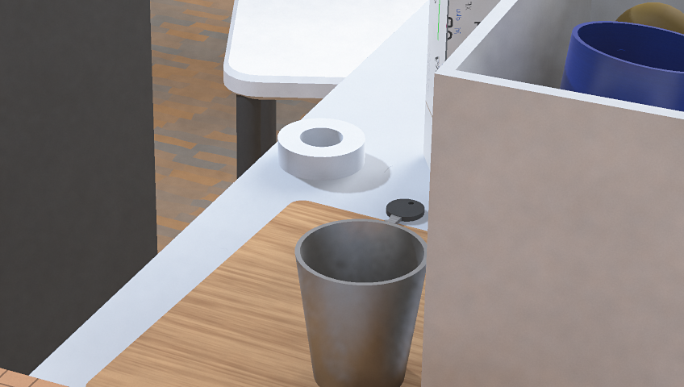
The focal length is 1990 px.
The key near [404, 210]: more than 3.3 m from the lens or not?
[1] Yes
[2] No
[2] No
i need the depth for the spot at pixel [565, 148]
[1] 1.56 m
[2] 2.27 m
[3] 3.32 m
[4] 1.07 m
[4] 1.07 m
Estimate how far the key near [404, 210] lies from the cup near [356, 314] in the physical scene.
[1] 0.25 m
[2] 0.12 m
[1] 0.25 m
The spot at pixel [47, 260] further away than the cup near [356, 314]?
[1] Yes
[2] No
[1] Yes
How much farther away does the spot at pixel [131, 187] sit than the spot at pixel [148, 305]?
[1] 0.21 m
[2] 0.72 m
[3] 0.39 m
[2] 0.72 m
Does the spot at pixel [438, 309] lie beyond 0.59 m of the camera?
[1] Yes
[2] No
[1] Yes
What distance separates the spot at pixel [565, 148] from the spot at pixel [206, 257]?
[1] 0.35 m
[2] 0.18 m
[1] 0.35 m
